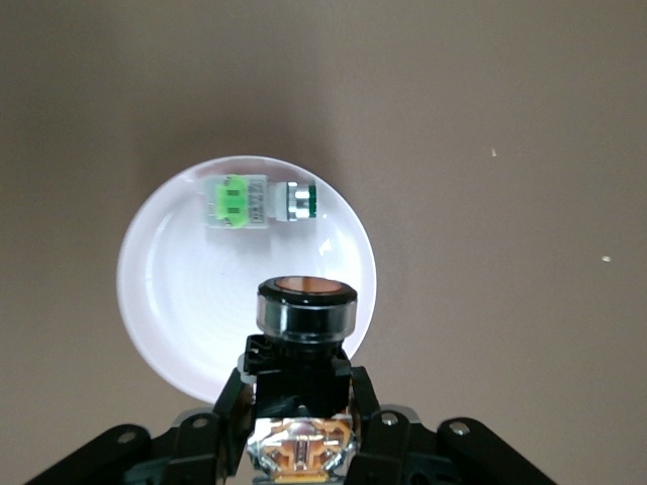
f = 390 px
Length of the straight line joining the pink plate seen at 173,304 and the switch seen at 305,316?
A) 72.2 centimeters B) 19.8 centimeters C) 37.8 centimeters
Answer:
B) 19.8 centimeters
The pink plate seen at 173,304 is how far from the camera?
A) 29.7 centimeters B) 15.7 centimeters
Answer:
A) 29.7 centimeters
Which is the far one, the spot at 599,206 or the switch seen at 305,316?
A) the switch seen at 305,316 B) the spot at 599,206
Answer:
B) the spot at 599,206
